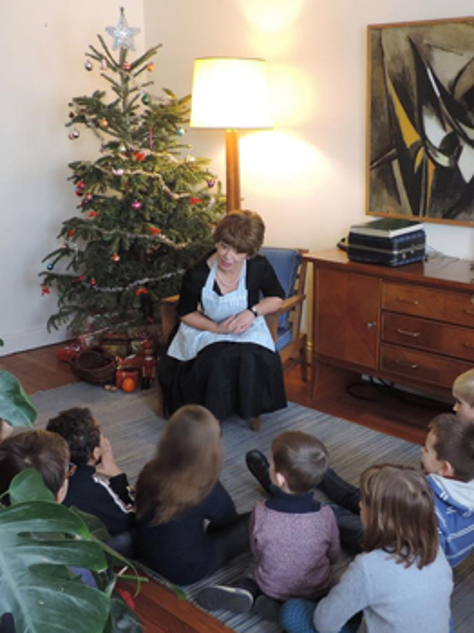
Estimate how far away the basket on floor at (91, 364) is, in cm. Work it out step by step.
Edge pixels: (70, 366), (116, 366)
True span ≈ 26.0 cm
Span in pixels = 116 − 70 = 46 px
Focal length ≈ 730 px
Distance = focal length × true span ÷ span in pixels = 730 × 26.0 ÷ 46 = 412.6 cm
